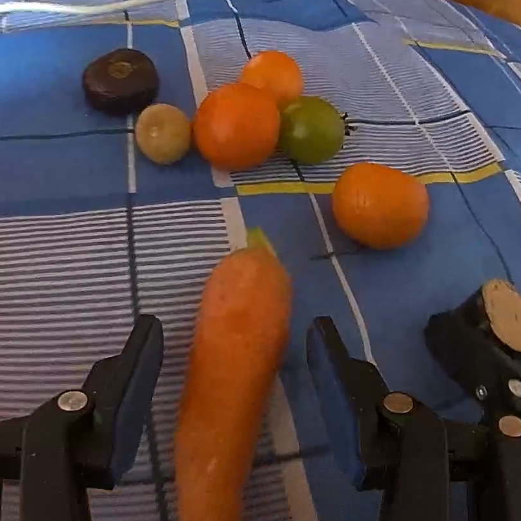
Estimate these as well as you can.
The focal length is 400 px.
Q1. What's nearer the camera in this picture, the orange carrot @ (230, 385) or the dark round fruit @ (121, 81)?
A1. The orange carrot

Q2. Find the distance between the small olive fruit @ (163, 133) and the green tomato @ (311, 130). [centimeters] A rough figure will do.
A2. 6 cm

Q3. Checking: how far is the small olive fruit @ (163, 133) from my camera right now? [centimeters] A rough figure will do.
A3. 16 cm

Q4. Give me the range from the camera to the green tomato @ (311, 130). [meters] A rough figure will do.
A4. 0.17 m

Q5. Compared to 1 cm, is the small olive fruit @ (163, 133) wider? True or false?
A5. True

